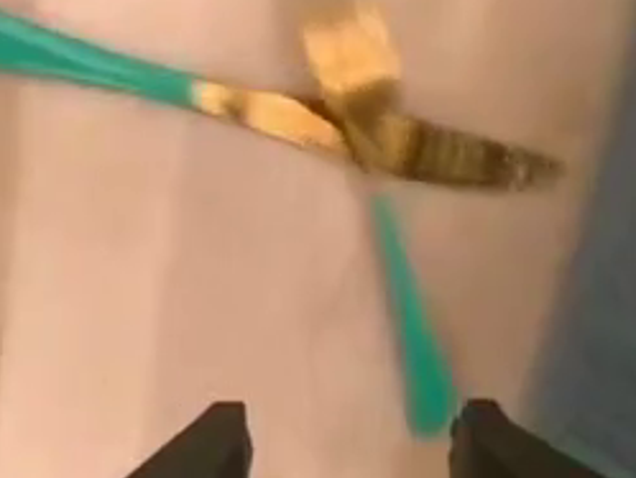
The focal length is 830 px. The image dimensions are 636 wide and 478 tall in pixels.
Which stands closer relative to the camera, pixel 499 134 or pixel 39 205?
pixel 39 205

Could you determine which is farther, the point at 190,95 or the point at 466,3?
the point at 466,3

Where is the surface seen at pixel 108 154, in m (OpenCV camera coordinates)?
(-0.062, -0.024, 0.240)

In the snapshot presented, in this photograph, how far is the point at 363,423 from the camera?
286 mm

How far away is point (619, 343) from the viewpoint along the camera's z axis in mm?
272

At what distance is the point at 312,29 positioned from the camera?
0.838 feet

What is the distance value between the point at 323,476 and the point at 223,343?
0.207 ft

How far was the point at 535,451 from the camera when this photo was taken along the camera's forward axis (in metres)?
0.09

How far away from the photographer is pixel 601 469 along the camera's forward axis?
267mm

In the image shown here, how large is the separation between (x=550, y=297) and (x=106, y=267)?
16.0 cm

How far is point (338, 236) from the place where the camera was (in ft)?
0.89

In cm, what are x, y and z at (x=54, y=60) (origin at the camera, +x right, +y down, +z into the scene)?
(-7.3, -4.9, 22.7)

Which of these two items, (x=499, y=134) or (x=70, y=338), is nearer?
(x=70, y=338)

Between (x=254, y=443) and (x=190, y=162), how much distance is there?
9.6 centimetres

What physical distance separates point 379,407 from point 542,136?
0.11m

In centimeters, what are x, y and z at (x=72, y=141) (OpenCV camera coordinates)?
(-7.1, -2.8, 23.6)

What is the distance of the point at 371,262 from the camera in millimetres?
276

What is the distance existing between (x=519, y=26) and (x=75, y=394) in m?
0.19

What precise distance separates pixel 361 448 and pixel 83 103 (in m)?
0.15

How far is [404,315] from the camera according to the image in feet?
0.93

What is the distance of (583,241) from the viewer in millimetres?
299
